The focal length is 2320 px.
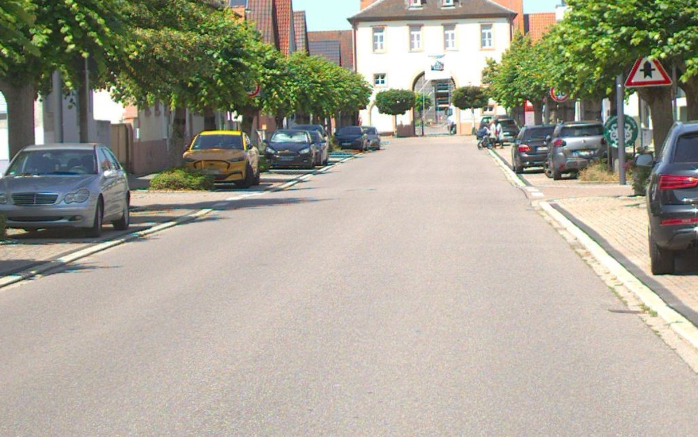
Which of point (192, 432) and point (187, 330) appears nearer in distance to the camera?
point (192, 432)

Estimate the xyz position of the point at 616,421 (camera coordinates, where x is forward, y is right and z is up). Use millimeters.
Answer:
(12018, 1384, -1044)

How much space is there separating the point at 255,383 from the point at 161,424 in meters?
1.98

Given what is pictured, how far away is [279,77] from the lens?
70.5m

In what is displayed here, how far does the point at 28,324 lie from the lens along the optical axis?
64.5 feet

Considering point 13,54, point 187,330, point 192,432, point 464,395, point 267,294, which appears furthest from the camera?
point 13,54

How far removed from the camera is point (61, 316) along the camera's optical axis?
2035cm

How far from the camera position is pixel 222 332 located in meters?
17.8

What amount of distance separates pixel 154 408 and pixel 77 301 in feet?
31.3

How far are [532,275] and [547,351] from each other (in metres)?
8.42

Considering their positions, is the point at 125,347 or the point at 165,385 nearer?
the point at 165,385

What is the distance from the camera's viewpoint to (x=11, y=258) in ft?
97.5

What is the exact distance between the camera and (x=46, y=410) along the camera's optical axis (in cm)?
1276

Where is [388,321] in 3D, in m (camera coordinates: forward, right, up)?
(18.41, 0.32, -0.81)

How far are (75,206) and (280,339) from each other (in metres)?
18.0

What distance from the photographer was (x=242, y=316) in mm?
19207

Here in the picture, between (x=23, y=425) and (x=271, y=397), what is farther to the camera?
(x=271, y=397)

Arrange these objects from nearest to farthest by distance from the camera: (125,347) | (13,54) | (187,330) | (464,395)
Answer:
(464,395)
(125,347)
(187,330)
(13,54)

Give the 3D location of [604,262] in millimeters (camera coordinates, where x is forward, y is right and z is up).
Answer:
(26625, 2940, -508)

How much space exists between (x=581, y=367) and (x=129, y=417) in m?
3.83

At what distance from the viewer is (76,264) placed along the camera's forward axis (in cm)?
2826

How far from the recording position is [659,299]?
2111 cm

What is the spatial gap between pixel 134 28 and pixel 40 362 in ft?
80.4
